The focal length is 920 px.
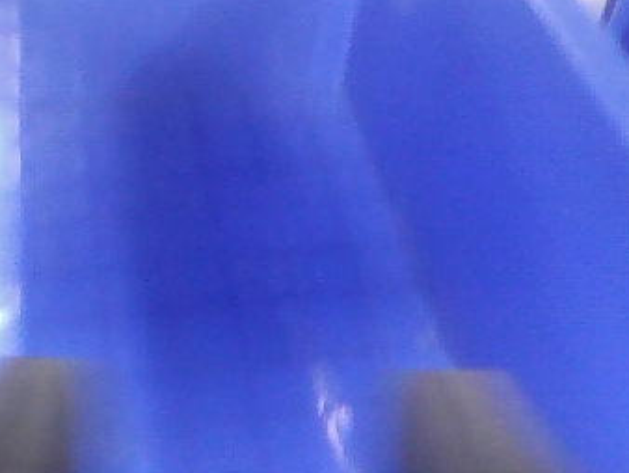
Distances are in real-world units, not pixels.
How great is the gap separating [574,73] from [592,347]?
3.52 inches

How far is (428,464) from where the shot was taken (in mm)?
96

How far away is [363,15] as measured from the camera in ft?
1.59

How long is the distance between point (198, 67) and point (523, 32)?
219 millimetres

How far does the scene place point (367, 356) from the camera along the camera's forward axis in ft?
1.36

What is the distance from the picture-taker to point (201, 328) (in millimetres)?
416

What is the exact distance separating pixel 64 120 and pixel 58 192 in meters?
0.06

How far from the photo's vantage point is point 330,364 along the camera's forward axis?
1.350 feet

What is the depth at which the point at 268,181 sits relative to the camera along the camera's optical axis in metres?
0.48

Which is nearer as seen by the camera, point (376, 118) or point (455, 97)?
point (455, 97)

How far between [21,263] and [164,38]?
147mm

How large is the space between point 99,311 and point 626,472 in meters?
0.23

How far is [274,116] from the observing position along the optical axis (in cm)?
52.0

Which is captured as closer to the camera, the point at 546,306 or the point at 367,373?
the point at 546,306

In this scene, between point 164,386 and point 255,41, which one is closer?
point 164,386

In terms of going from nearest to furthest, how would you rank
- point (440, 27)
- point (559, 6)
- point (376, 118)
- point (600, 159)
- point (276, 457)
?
point (600, 159)
point (559, 6)
point (276, 457)
point (440, 27)
point (376, 118)

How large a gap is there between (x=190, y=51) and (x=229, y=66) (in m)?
0.03

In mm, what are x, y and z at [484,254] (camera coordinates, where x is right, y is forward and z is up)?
(68, 380, -7)

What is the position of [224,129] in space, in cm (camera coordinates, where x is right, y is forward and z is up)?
(-5.0, 50.8, 6.0)

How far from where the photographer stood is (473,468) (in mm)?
91

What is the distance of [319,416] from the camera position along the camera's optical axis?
15.48 inches

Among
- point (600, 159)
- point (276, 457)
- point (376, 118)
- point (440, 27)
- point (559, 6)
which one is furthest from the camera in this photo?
point (376, 118)

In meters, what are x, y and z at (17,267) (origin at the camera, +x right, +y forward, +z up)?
(-0.141, 0.427, -0.015)
